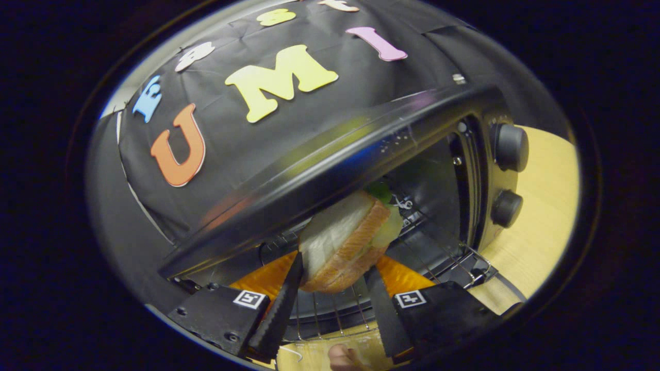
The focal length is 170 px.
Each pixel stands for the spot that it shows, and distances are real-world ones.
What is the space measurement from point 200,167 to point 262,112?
11.84 inches

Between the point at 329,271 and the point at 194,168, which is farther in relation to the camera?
the point at 194,168

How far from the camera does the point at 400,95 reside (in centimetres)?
51.4

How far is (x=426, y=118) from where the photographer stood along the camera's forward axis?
0.214ft

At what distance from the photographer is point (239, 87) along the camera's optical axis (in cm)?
39.3

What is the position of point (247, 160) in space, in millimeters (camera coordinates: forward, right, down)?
(460, -272, -97)

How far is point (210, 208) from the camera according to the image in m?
0.459

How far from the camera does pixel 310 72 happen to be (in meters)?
0.431

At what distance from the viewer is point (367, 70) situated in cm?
45.9

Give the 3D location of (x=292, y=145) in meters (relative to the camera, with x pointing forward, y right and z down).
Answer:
(0.480, -0.130, -0.149)

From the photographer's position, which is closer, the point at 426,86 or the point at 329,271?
the point at 329,271

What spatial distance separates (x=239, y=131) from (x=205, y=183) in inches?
9.18

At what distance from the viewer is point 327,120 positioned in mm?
485

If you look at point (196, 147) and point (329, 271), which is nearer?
point (329, 271)

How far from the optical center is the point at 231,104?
40.7cm

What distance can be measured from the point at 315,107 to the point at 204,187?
484mm

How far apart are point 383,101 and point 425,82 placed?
29.8 centimetres

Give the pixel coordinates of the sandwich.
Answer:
[342, 239]

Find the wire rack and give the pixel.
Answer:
(330, 312)
